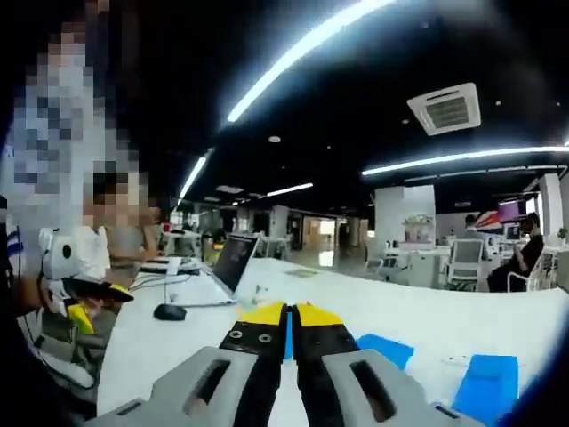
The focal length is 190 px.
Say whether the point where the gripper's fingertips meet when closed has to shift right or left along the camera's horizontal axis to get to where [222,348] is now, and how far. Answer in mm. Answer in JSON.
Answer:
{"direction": "left", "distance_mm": 37}

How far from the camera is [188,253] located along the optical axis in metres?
4.589

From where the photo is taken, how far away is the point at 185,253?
4.576 metres

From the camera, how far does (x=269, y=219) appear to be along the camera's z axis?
5.090m

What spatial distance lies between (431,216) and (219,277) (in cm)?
388.1

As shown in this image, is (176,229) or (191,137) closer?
(191,137)

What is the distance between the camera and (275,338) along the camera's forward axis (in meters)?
0.067

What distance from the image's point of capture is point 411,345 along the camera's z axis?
0.294 metres

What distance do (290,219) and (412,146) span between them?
11.502 feet

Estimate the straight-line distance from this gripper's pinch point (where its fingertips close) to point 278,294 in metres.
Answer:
0.678

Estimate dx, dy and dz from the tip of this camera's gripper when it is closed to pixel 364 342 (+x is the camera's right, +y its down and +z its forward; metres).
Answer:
(0.141, 0.205, 0.168)

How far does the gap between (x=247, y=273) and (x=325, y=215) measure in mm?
4106

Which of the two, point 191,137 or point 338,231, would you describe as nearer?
point 191,137

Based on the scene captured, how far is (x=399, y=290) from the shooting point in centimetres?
74.0

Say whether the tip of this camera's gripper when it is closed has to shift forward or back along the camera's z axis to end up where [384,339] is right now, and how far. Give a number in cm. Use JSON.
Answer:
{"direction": "forward", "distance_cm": 15.4}

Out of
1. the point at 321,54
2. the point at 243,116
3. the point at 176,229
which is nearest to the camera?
the point at 321,54

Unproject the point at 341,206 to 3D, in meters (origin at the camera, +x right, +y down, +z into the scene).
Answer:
(1.432, -0.222, 4.990)

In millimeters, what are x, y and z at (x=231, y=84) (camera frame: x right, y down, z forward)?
(-700, -1590, 1799)

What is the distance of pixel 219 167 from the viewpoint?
14.230 ft

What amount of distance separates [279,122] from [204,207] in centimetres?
364.6

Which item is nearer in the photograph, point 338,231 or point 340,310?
point 340,310

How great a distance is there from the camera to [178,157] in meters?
3.626

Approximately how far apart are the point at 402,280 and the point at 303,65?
3300 mm

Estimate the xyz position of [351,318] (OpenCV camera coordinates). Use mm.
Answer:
(199, 329, 513)

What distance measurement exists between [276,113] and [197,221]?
3956 millimetres

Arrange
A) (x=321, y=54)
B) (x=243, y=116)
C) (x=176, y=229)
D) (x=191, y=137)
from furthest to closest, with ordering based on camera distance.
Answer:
(x=176, y=229), (x=191, y=137), (x=243, y=116), (x=321, y=54)

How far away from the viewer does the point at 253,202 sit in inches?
204.82
